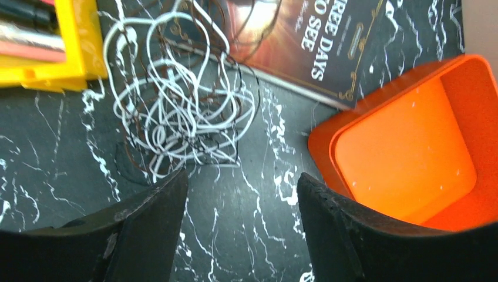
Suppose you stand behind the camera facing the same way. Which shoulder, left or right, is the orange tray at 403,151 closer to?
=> right
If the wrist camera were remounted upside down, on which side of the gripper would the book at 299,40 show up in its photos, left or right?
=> left
